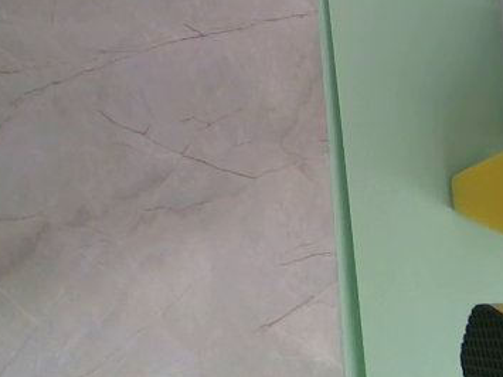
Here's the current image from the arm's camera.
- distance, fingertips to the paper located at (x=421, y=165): 178 millimetres
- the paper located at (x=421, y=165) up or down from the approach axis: down
